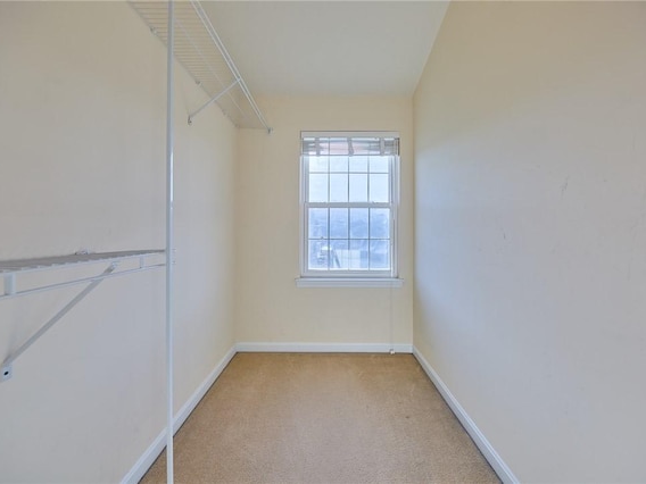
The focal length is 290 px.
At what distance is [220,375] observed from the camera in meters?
2.38

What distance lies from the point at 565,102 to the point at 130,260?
1828 millimetres

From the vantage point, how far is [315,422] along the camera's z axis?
179 cm

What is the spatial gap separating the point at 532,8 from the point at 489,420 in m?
1.85

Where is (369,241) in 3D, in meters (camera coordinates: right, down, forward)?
(0.48, 0.00, 2.92)

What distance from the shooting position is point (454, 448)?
1545 mm

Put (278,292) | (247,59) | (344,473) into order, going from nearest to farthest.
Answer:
(344,473) < (247,59) < (278,292)

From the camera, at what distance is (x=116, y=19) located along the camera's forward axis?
123 cm

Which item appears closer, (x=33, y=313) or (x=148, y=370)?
(x=33, y=313)

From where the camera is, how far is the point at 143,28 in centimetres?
139

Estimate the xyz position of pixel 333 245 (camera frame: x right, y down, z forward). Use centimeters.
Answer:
(12, 4, 294)

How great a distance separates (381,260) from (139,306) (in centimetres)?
213

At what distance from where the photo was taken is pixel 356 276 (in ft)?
9.47

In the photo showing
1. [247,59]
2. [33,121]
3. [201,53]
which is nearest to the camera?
[33,121]

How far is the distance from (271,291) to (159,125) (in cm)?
179

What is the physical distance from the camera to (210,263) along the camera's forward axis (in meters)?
2.28

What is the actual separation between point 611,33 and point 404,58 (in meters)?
1.79

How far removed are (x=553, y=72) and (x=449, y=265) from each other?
1.24 meters

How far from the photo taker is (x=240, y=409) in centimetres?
192

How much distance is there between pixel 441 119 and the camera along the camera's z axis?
2.07 metres

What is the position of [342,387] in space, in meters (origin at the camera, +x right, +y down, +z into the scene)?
(0.16, 1.11, 2.17)

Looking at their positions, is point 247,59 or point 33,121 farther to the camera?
point 247,59

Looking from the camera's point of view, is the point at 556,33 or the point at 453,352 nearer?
the point at 556,33
